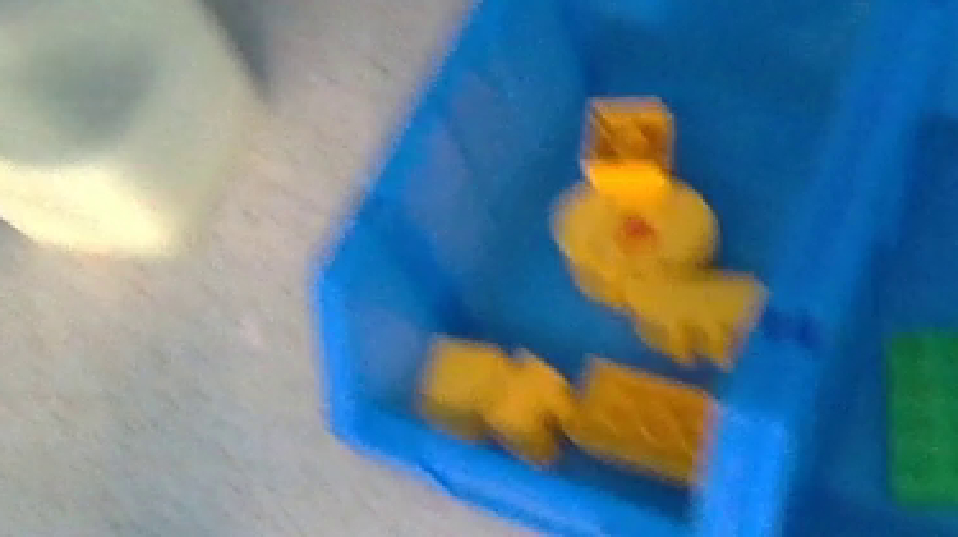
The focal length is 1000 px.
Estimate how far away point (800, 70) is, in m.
0.418
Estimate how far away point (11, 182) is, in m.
0.438
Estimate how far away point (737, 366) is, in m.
0.285
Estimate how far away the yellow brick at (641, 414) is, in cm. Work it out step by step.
Actual size ≈ 3.6 cm
Endpoints: (626, 465), (653, 374)
Size in pixels = √((653 − 626)² + (465 − 374)²) = 95 px
Depth = focal length × actual size / size in pixels = 1000 × 3.6 / 95 = 37.9 cm
